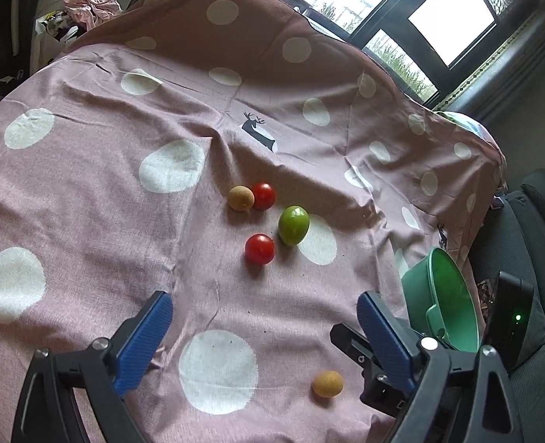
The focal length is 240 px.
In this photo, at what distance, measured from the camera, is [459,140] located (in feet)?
1.889

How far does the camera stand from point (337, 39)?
0.456m

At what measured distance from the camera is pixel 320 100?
18.38 inches

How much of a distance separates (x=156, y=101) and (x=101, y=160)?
13.0 cm

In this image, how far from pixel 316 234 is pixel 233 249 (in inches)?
4.68

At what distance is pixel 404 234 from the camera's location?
0.385 metres

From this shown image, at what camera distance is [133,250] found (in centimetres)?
15.4

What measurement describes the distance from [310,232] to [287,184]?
66 millimetres

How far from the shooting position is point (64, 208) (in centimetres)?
14.8

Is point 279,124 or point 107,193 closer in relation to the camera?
point 107,193

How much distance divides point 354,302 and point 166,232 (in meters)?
0.222

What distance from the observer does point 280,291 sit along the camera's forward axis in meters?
0.226

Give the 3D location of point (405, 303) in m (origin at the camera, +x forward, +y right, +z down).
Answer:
(0.266, 0.174, 0.105)

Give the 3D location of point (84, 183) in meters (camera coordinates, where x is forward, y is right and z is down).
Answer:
(0.169, -0.172, -0.036)

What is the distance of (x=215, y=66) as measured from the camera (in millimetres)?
406

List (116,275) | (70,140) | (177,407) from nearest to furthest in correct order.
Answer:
1. (177,407)
2. (116,275)
3. (70,140)

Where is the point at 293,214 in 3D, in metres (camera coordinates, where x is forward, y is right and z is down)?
(0.253, 0.023, -0.007)

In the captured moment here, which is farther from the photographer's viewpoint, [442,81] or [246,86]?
[442,81]

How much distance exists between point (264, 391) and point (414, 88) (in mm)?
1682

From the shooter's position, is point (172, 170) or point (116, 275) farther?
point (172, 170)

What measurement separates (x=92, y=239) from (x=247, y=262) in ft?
0.468

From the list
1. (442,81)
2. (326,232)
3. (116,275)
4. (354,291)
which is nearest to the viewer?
(116,275)

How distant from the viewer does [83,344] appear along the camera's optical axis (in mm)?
95
